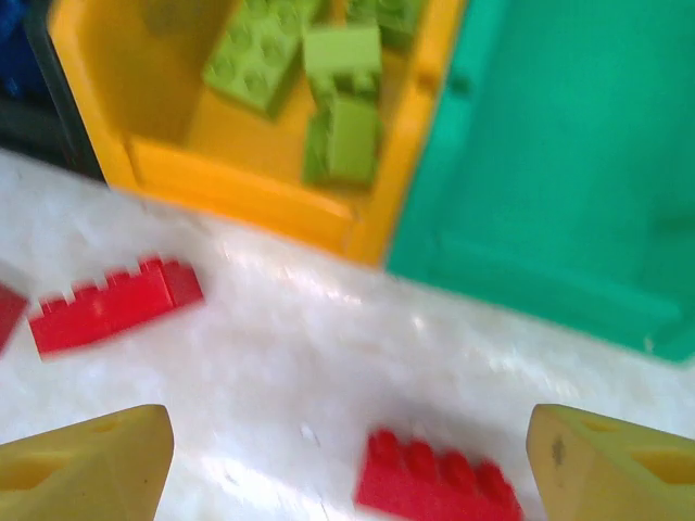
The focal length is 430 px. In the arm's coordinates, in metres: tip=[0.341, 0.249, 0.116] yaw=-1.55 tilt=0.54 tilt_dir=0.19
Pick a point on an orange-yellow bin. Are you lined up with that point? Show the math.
Orange-yellow bin: pixel (158, 35)
Going straight down, the gripper lands at: (371, 359)
Gap right in the picture ~ -0.080 m
Gap up in the picture ~ 0.131 m
Picture right, in the arm's axes = (cos(yaw), sin(yaw)) = (cos(-1.55), sin(-1.55)) = (0.021, -1.000)
Picture up, in the arm's axes = (-sin(yaw), cos(yaw)) = (1.000, 0.021)
Move = gap right * picture right + gap up * picture up = -0.080 * (0.021, -1.000) + 0.131 * (1.000, 0.021) = (0.129, 0.083) m
Target = tip + move = (0.341, 0.249) + (0.129, 0.083) = (0.470, 0.332) m
Distance to move = sqrt(0.129**2 + 0.083**2) = 0.153 m
Lined up (within 0.02 m)? 0.153 >= 0.02, so no
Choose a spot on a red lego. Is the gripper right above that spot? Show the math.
Red lego: pixel (134, 299)
Going straight down, the gripper lands at: (371, 359)
Gap right in the picture ~ -0.097 m
Gap up in the picture ~ 0.028 m
Picture right, in the arm's axes = (cos(yaw), sin(yaw)) = (cos(-1.55), sin(-1.55)) = (0.021, -1.000)
Picture up, in the arm's axes = (-sin(yaw), cos(yaw)) = (1.000, 0.021)
Move = gap right * picture right + gap up * picture up = -0.097 * (0.021, -1.000) + 0.028 * (1.000, 0.021) = (0.026, 0.098) m
Target = tip + move = (0.341, 0.249) + (0.026, 0.098) = (0.367, 0.347) m
Distance to move = sqrt(0.026**2 + 0.098**2) = 0.101 m
Lined up (within 0.02 m)? 0.101 >= 0.02, so no
